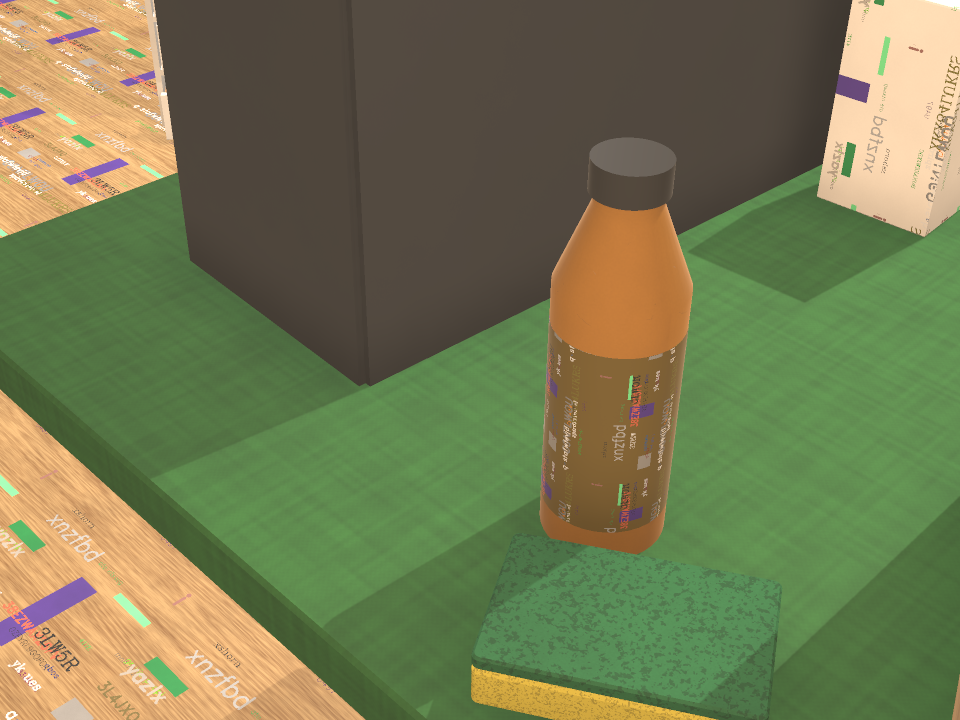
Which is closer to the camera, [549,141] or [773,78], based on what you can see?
[549,141]

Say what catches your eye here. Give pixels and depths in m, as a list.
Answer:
- bottle (616,355): 0.466 m

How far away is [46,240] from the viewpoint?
0.726 metres

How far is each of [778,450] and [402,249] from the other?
192 millimetres

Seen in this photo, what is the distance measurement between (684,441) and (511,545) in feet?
0.416

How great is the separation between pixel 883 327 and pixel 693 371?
0.110 m

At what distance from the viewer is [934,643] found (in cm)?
49.0

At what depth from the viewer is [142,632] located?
1.480 metres

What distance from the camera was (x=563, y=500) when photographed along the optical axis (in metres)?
0.516

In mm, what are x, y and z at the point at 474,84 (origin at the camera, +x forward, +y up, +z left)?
(575, 122, 2)

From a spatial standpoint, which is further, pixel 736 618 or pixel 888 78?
pixel 888 78

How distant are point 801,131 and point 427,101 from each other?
0.308 m

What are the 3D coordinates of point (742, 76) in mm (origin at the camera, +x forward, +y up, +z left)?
(711, 155, -144)

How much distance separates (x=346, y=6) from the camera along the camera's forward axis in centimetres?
51.3

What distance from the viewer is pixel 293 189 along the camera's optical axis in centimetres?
59.3

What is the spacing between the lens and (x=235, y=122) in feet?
2.003

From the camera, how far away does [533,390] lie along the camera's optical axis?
24.29 inches
